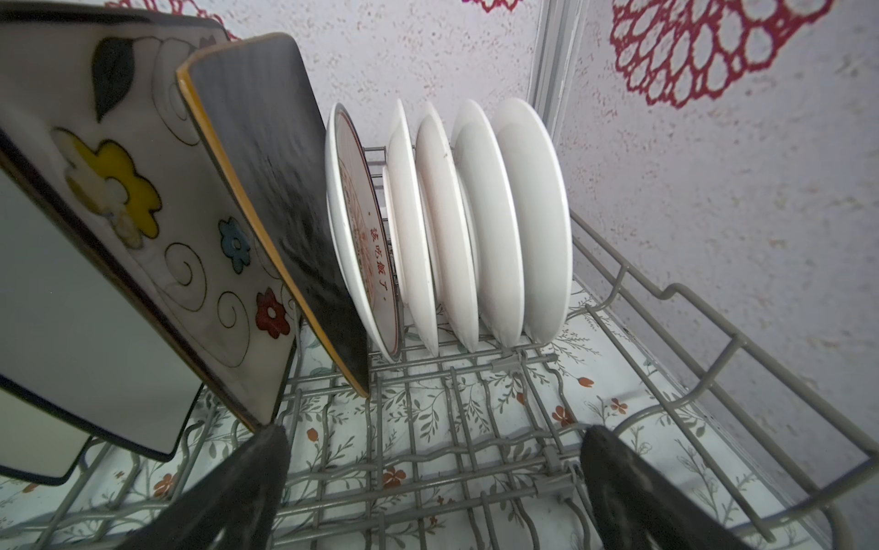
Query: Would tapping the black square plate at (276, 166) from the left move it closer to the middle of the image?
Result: Yes.
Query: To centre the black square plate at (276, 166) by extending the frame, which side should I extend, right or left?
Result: Left.
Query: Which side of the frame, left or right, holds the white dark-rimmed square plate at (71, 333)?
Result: Left.
